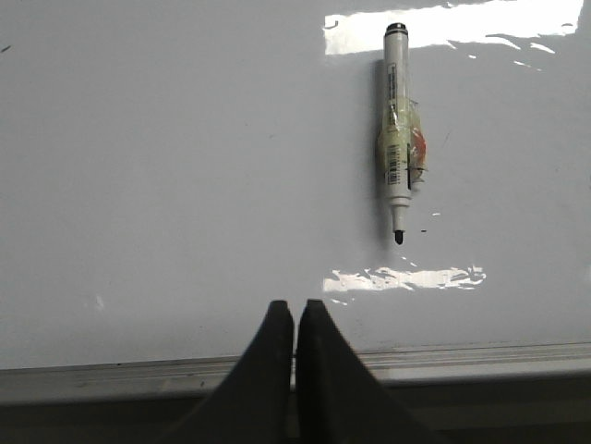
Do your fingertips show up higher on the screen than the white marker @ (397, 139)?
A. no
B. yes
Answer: A. no
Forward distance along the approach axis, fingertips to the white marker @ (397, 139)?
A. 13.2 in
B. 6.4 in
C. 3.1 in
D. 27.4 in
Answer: B. 6.4 in
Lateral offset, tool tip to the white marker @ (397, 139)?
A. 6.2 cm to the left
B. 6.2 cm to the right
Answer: B. 6.2 cm to the right
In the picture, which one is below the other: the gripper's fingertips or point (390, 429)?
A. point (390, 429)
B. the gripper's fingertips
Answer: A. point (390, 429)
